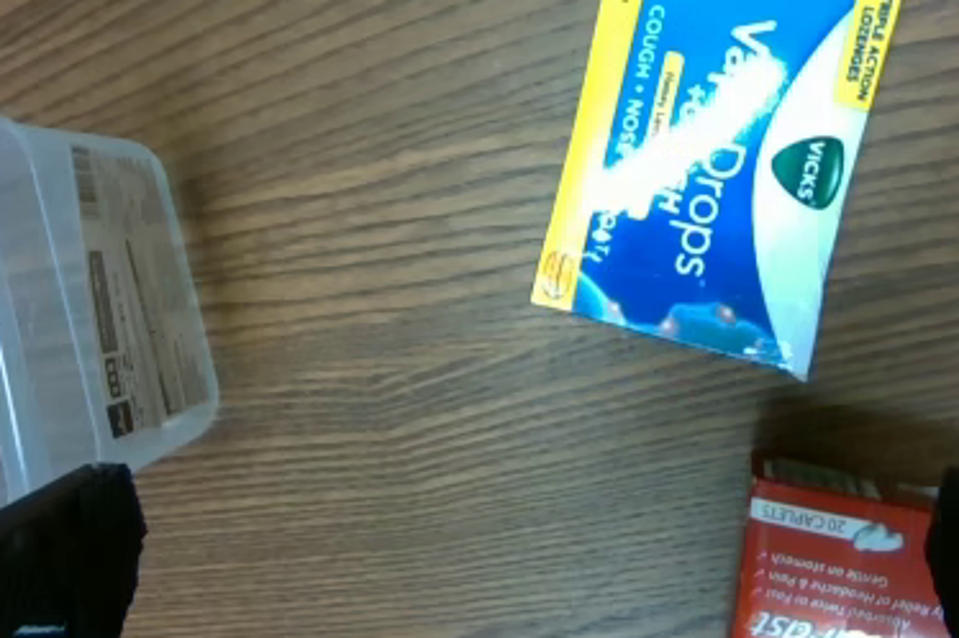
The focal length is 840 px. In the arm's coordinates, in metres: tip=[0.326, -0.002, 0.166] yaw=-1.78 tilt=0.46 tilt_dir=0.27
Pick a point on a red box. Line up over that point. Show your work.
Red box: at (834, 598)
Where the gripper would land: (642, 317)
Offset right in the image ≈ 0.052 m
Offset up in the image ≈ -0.074 m
Image right, in the arm's axes = (cos(yaw), sin(yaw)) = (cos(-1.78), sin(-1.78)) = (-0.208, -0.978)
Image up, in the arm's axes = (-sin(yaw), cos(yaw)) = (0.978, -0.208)
Move = offset right × image right + offset up × image up = 0.052 × (-0.208, -0.978) + (-0.074) × (0.978, -0.208) = (-0.083, -0.035) m
New position = tip + move = (0.326, -0.002) + (-0.083, -0.035) = (0.243, -0.037) m
Length of the move = √((-0.083)² + (-0.035)²) = 0.090 m
Lined up already (within 0.02 m)? 0.090 ≥ 0.02, so no
